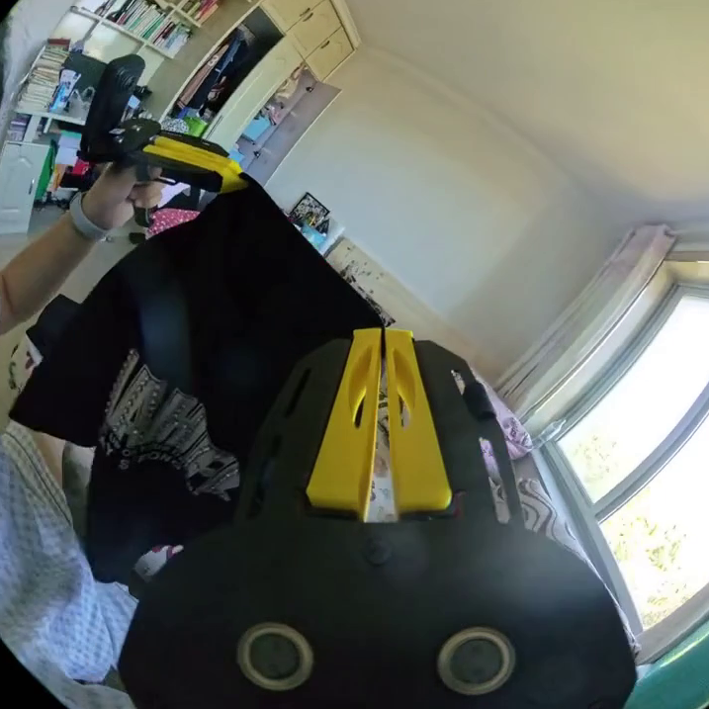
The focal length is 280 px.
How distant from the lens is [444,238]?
2.054 m

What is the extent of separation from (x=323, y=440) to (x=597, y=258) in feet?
8.595

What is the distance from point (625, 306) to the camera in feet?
3.654

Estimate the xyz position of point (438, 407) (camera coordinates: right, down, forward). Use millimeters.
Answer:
(25, 16, 80)

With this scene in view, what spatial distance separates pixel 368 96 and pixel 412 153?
76.6cm

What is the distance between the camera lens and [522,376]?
5.709ft

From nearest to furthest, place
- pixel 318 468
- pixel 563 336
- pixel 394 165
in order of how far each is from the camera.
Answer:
1. pixel 318 468
2. pixel 563 336
3. pixel 394 165

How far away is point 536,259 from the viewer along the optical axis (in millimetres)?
1831

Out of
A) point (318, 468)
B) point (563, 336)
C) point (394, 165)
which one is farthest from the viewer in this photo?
point (394, 165)

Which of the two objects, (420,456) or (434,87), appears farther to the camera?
(434,87)

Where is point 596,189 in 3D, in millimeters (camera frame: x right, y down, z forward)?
(1911, -1295, 1415)

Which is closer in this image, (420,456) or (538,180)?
(420,456)

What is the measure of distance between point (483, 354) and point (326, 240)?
165.9cm

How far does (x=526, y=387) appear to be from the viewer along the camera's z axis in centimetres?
160.3

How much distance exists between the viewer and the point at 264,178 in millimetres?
2355

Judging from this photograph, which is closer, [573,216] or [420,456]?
[420,456]

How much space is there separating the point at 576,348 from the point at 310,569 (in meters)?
1.867

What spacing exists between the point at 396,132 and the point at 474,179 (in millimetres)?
797

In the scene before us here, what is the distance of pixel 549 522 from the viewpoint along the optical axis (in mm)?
769

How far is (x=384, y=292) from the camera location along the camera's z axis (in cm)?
229.3

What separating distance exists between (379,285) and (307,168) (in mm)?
1319

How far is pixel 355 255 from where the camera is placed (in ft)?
7.603

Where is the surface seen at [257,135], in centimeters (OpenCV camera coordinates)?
(-102.4, -214.6, 216.7)
